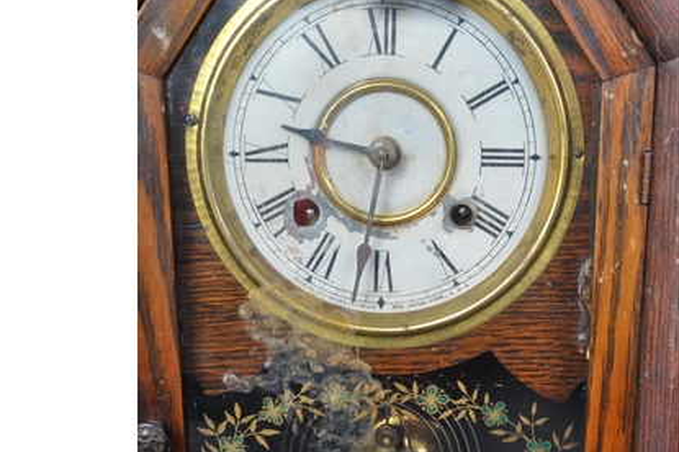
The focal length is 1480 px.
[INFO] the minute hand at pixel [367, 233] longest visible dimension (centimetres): 7.0
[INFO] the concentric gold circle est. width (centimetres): 6.8
